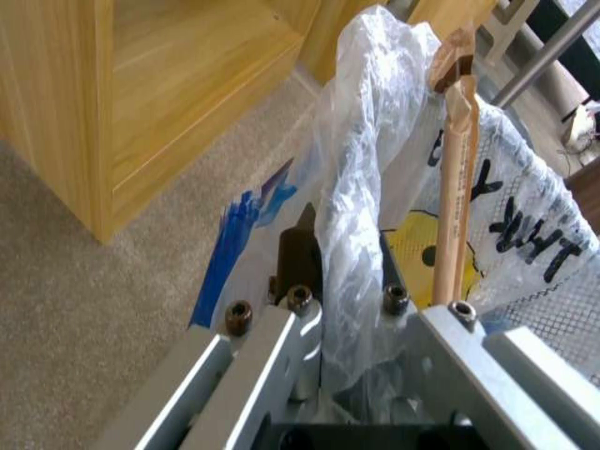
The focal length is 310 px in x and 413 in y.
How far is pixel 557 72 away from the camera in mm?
2365

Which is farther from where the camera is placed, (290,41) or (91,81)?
(290,41)

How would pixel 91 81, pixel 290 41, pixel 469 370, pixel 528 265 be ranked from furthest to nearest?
pixel 290 41 → pixel 91 81 → pixel 528 265 → pixel 469 370

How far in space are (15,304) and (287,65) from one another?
64.3 cm

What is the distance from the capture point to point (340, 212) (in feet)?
0.352

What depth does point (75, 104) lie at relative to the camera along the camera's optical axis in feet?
1.073

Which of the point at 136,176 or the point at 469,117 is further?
the point at 136,176

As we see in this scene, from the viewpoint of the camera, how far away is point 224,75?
1.884 ft

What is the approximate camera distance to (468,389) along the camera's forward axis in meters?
0.068

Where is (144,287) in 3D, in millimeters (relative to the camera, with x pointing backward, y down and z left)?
(-445, 67, 226)

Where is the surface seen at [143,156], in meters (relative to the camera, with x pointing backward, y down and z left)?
(-0.428, -0.075, 0.218)

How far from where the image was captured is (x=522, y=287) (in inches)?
8.40

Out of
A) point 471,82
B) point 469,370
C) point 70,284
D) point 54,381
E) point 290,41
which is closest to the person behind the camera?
point 469,370

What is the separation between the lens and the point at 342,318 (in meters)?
0.098

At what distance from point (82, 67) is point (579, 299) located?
1.426ft

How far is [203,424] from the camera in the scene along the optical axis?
62 millimetres

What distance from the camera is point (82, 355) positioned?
380 mm

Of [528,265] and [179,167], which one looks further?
[179,167]

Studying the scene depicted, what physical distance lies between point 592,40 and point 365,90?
287.9 centimetres

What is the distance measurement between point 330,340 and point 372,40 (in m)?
0.103

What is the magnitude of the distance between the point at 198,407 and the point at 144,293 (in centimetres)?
41.9

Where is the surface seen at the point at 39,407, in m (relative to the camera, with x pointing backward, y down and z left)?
(-0.344, 0.155, 0.295)
